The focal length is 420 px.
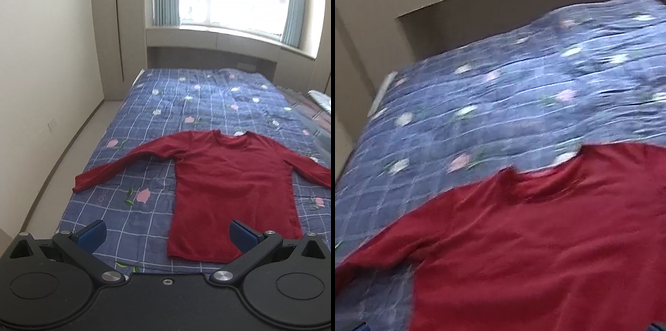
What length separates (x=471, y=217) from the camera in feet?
2.326

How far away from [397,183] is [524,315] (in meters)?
0.480

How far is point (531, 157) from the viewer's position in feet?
2.659

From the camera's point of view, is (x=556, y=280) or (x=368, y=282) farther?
(x=368, y=282)

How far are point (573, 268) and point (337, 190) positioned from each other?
0.652 meters

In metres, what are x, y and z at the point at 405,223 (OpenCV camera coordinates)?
(-0.171, 0.101, 0.739)

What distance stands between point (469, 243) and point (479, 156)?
0.259 m

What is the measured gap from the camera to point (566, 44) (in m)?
1.229

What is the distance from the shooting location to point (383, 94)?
1473 mm

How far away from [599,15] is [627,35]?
0.622 ft

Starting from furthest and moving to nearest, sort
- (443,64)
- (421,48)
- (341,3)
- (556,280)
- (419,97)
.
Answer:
(421,48), (341,3), (443,64), (419,97), (556,280)

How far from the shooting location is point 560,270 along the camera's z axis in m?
0.554

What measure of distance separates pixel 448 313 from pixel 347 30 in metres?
1.805

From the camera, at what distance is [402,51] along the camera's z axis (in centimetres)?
202.5

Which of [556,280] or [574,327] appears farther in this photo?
[556,280]

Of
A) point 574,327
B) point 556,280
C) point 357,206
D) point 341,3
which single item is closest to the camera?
point 574,327

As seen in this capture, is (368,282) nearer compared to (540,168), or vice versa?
(368,282)

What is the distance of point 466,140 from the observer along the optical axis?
0.944 metres

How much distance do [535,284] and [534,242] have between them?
8.5 cm

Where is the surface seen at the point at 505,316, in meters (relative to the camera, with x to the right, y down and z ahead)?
(0.006, 0.193, 0.520)

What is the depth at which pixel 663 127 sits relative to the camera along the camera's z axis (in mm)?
740

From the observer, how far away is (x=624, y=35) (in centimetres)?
114.0

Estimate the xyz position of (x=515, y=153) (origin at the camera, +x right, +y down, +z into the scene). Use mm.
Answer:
(30, -23, 838)
